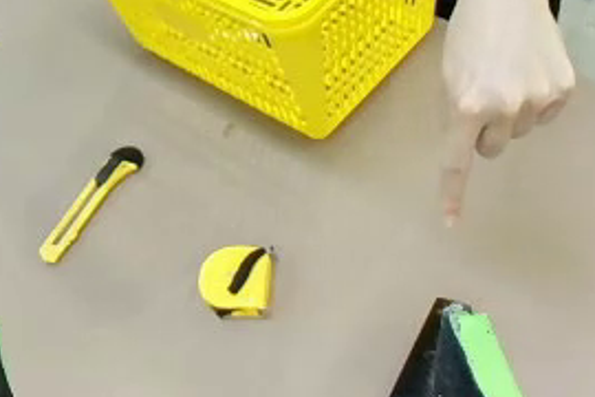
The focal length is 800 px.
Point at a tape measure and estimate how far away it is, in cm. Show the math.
Pixel: (236, 276)
Edges: (199, 281), (272, 281)
Apparent size = 272 - 199 = 73 px
True size ≈ 6.1 cm
Distance = focal length · true size / apparent size = 800 · 6.1 / 73 = 66.8 cm
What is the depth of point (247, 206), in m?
0.721
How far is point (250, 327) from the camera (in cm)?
63.2
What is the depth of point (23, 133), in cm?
86.8
